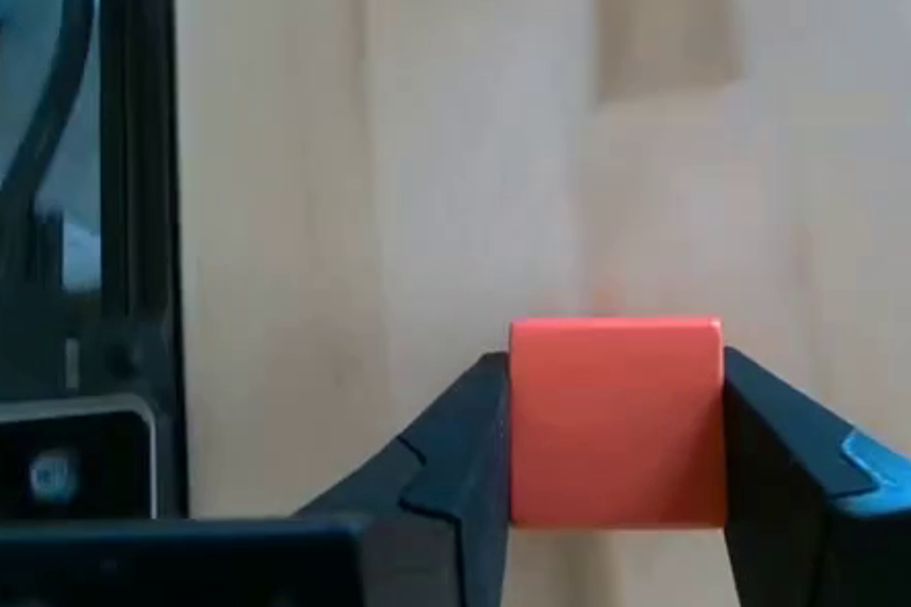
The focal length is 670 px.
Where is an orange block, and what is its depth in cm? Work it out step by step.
Location: (616, 378)
Opposite edges: (617, 318), (617, 525)
Apparent size = 525 - 318 = 207 px
Actual size: about 2.8 cm
Distance from the camera = focal length * actual size / apparent size = 670 * 2.8 / 207 = 9.1 cm
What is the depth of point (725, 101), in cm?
13.3
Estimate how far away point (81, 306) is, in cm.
14.4
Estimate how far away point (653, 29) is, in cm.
13.8
